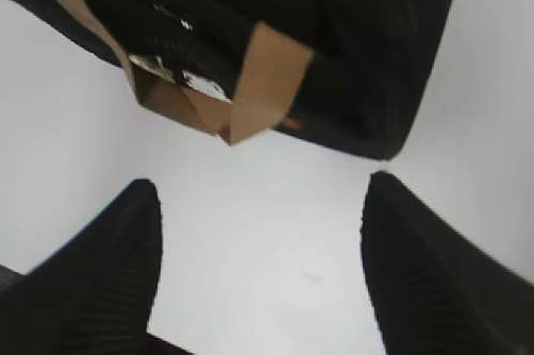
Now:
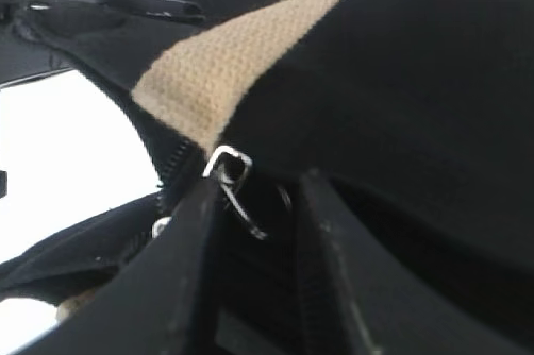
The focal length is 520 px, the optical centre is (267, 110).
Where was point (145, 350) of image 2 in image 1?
on the gripper
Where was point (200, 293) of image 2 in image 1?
on the gripper
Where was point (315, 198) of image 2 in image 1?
on the gripper
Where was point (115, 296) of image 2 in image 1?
on the gripper
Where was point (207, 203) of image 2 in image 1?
on the gripper
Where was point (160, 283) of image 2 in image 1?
on the gripper
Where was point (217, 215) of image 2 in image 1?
on the gripper
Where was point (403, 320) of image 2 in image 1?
on the gripper
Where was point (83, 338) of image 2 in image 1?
on the gripper
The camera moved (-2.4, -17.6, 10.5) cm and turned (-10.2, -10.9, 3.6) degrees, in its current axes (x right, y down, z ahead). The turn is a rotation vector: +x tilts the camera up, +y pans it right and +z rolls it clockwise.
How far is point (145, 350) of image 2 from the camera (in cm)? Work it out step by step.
In image 1: it moves with the camera, so can't triangulate
Depth ≈ 6.1 cm
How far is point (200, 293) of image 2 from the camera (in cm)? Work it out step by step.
In image 1: it moves with the camera, so can't triangulate
Depth ≈ 8.2 cm
